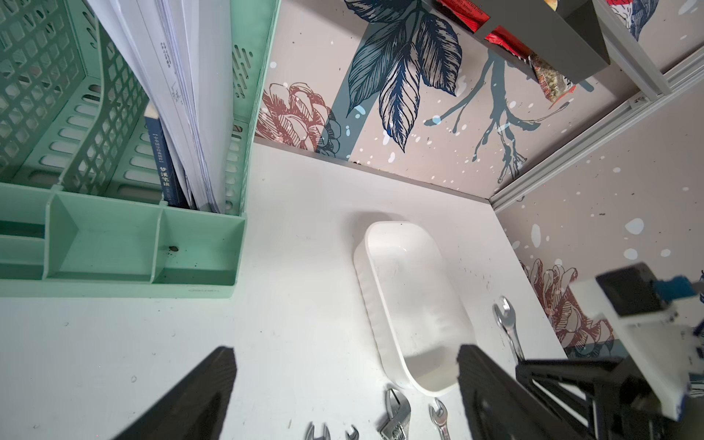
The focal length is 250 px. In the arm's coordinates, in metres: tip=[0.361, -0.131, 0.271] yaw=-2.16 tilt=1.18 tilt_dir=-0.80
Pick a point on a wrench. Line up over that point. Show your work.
Wrench: at (438, 416)
Spot straight below the gripper: (241, 398)
Error right in the image ≈ 0.287 m
Error up in the image ≈ -0.015 m
Image right, in the arm's axes = (cos(yaw), sin(yaw)) = (cos(-2.16), sin(-2.16)) = (-0.556, -0.831)
Image up, in the arm's axes = (-sin(yaw), cos(yaw)) = (0.831, -0.556)
Move = error right × image right + error up × image up = 0.287 × (-0.556, -0.831) + (-0.015) × (0.831, -0.556) = (-0.172, -0.230) m
New position = tip + move = (0.361, -0.131) + (-0.172, -0.230) = (0.189, -0.361) m
Distance to move = √((-0.172)² + (-0.230)²) = 0.287 m
Lined up to begin with (within 0.02 m)? 0.287 ≥ 0.02, so no
